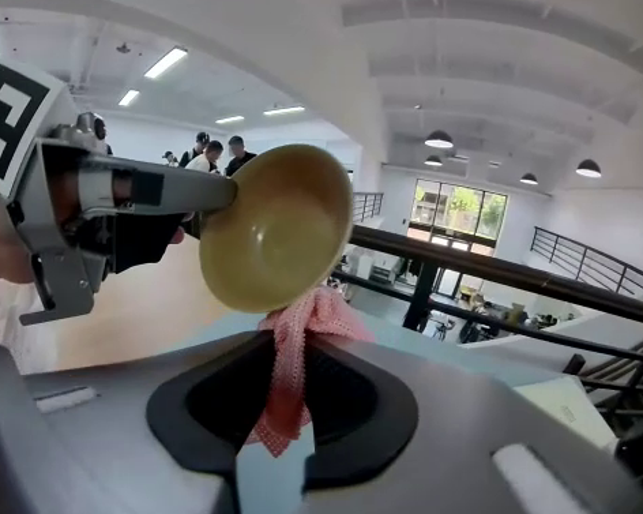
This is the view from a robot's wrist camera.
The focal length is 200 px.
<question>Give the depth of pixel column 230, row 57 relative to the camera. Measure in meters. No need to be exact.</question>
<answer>1.2</answer>
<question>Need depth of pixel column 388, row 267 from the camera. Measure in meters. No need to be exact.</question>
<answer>9.0</answer>
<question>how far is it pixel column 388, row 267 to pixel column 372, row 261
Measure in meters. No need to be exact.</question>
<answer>0.8</answer>
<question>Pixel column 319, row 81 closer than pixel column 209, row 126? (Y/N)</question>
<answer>Y.</answer>
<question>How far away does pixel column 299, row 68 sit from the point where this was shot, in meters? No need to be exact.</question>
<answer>1.8</answer>
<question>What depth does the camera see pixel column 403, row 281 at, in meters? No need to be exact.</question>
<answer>9.1</answer>
